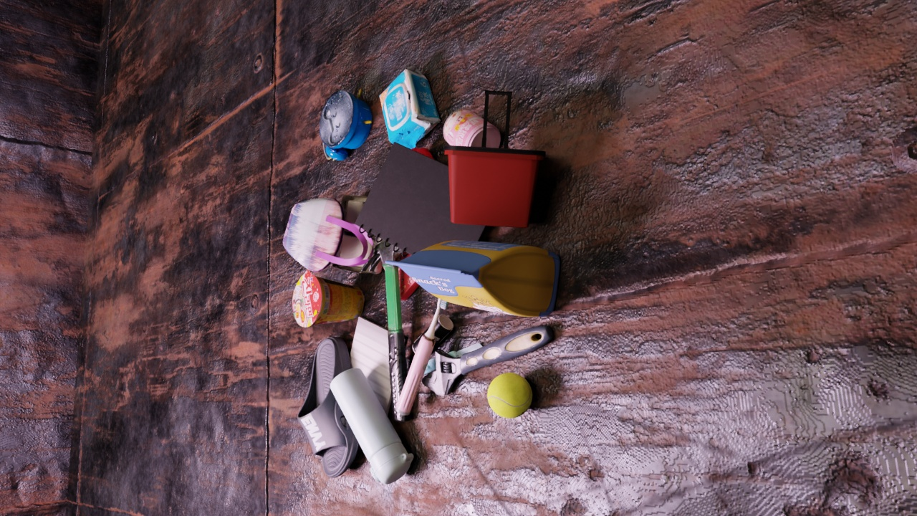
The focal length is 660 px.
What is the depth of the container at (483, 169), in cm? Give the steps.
Edges: (494, 91), (494, 226)
Real span across the view ≈ 20.0 cm
Span in pixels = 226 - 91 = 135 px
Depth = focal length · real span / span in pixels = 660 · 20.0 / 135 = 97.8 cm
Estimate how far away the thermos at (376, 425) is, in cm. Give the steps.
Edges: (338, 374), (399, 477)
Real span across the view ≈ 21.2 cm
Span in pixels = √((399 - 338)² + (477 - 374)²) = 120 px
Depth = focal length · real span / span in pixels = 660 · 21.2 / 120 = 116.6 cm
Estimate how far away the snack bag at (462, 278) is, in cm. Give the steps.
Edges: (386, 262), (559, 278)
Real span across the view ≈ 24.7 cm
Span in pixels = √((559 - 386)² + (278 - 262)²) = 174 px
Depth = focal length · real span / span in pixels = 660 · 24.7 / 174 = 93.7 cm
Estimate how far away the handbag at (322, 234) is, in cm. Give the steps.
Edges: (282, 241), (373, 241)
Real span across the view ≈ 16.5 cm
Span in pixels = 373 - 282 = 91 px
Depth = focal length · real span / span in pixels = 660 · 16.5 / 91 = 119.7 cm
